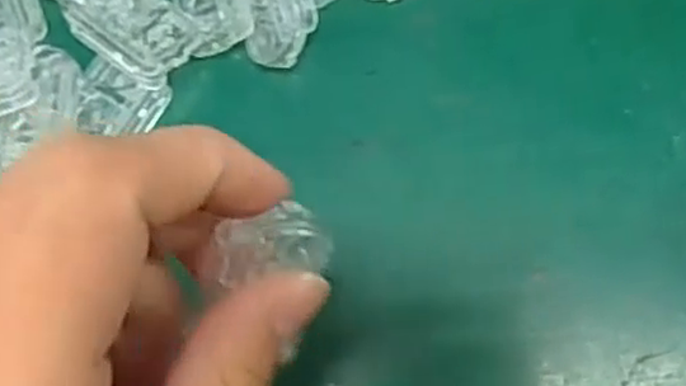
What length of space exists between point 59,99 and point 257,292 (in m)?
0.11

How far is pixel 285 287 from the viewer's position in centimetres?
15.0

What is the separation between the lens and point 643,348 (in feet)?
0.70

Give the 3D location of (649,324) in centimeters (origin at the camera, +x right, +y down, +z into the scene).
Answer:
(8.1, 3.5, 21.4)

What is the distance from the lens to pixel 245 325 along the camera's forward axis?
14.5 cm

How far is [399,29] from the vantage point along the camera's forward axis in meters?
0.24

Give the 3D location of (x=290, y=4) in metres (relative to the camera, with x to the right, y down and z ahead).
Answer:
(-0.013, -0.048, 0.225)

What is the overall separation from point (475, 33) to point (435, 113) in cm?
2.6

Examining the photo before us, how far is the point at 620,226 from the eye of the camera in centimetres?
22.1

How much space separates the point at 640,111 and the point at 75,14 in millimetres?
152

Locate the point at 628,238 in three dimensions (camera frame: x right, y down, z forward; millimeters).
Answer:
(77, 12, 220)

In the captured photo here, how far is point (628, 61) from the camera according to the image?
232 mm

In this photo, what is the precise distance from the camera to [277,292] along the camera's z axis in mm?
149

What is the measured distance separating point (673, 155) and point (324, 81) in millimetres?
98

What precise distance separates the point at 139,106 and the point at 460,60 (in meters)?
0.09

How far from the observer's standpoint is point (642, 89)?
0.23 m

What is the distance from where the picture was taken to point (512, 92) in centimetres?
23.3

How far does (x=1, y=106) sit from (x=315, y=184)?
80mm
